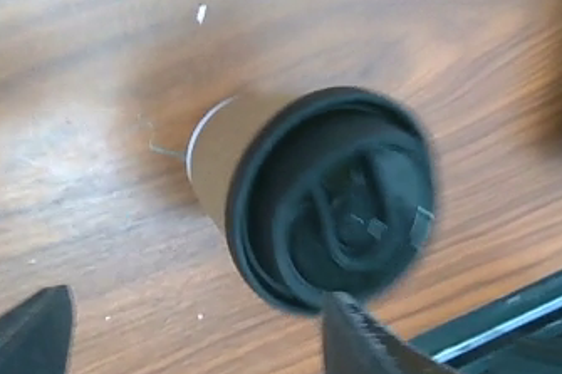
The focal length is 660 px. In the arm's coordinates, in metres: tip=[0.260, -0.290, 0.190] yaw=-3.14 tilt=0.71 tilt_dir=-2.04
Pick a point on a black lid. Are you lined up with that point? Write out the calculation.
Black lid: at (333, 198)
Going straight down, the gripper lands at: (73, 171)
Gap right in the picture ≈ 0.076 m
Gap up in the picture ≈ 0.004 m
Picture right, in the arm's axes = (cos(yaw), sin(yaw)) = (cos(-3.14), sin(-3.14)) = (-1.000, -0.002)
Picture up, in the arm's axes = (-sin(yaw), cos(yaw)) = (0.002, -1.000)
Move = gap right · picture right + gap up · picture up = 0.076 · (-1.000, -0.002) + 0.004 · (0.002, -1.000) = (-0.076, -0.004) m
New position = tip + move = (0.260, -0.290) + (-0.076, -0.004) = (0.184, -0.294) m
Length of the move = √((-0.076)² + (-0.004)²) = 0.076 m
Lined up (within 0.02 m)? 0.076 ≥ 0.02, so no
